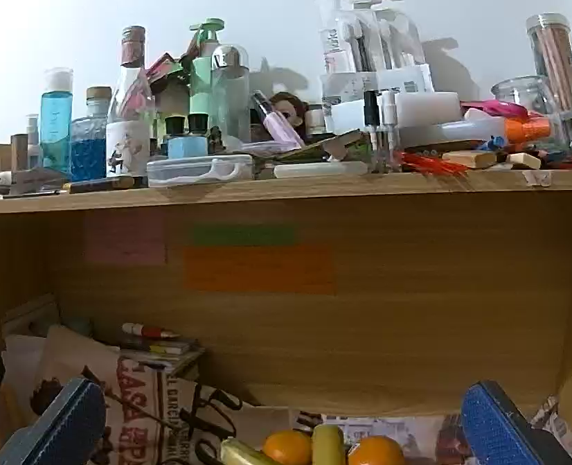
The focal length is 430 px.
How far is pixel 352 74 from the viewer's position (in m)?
0.45

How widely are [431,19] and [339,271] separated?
35.3 centimetres

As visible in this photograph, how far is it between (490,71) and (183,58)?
385 millimetres

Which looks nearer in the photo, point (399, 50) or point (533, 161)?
point (533, 161)

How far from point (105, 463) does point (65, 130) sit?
17.03 inches

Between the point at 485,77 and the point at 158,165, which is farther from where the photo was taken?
the point at 485,77

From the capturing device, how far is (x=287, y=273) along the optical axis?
552 mm

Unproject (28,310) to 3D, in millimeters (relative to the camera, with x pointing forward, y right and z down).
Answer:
(576, -404, 115)

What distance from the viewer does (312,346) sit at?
0.56 meters

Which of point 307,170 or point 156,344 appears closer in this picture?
point 307,170

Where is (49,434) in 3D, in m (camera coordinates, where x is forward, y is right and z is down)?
(0.072, -0.049, 0.041)

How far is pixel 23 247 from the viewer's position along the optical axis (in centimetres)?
58.2

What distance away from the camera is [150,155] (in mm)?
401

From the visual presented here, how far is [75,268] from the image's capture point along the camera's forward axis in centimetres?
63.2

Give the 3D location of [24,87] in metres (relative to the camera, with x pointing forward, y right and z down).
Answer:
(0.643, -0.470, -0.272)

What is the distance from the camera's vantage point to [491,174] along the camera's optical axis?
28.1 cm

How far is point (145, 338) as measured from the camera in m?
0.58

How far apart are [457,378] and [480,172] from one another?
1.109 feet

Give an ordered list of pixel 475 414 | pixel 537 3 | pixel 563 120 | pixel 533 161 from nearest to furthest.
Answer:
pixel 475 414 < pixel 533 161 < pixel 563 120 < pixel 537 3

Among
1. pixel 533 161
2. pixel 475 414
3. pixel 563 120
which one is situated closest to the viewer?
pixel 475 414

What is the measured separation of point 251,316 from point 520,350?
365mm

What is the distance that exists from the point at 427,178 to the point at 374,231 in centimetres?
23.1

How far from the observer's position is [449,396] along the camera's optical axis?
515 mm
